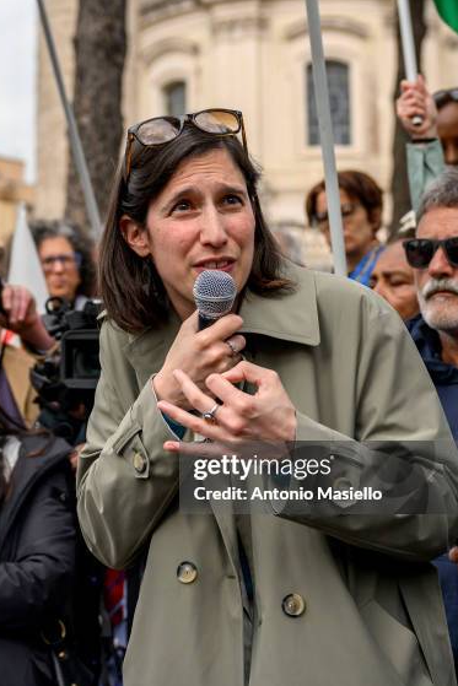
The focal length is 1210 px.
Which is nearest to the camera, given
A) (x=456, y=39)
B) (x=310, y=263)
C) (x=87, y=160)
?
(x=87, y=160)

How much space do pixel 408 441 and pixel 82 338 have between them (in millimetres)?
1438

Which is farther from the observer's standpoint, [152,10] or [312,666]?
[152,10]

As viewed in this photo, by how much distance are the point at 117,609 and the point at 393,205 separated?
4.97m

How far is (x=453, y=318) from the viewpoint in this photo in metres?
3.33

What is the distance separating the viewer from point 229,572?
2301 millimetres

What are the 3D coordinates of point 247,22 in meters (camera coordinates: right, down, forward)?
(0.51, -8.81, 33.41)

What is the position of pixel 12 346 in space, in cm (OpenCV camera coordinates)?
(-82, 1, 463)

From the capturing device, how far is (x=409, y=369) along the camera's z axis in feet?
7.66

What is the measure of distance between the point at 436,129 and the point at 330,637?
117 inches

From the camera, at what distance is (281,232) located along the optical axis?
590 cm

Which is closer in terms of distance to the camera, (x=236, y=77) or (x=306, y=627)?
(x=306, y=627)

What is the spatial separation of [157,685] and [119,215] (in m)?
0.99

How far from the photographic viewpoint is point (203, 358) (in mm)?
2182

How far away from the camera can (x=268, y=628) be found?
86.9 inches

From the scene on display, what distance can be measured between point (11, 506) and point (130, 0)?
32.7m

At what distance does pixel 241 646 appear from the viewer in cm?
223

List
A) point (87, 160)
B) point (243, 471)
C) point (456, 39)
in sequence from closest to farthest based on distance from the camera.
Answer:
1. point (243, 471)
2. point (87, 160)
3. point (456, 39)

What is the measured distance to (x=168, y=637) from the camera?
7.46 feet

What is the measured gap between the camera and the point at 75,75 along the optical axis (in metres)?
9.30

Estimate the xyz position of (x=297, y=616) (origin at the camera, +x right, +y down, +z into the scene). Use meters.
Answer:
(0.13, 0.50, 2.21)

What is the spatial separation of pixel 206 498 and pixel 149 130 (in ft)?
2.59
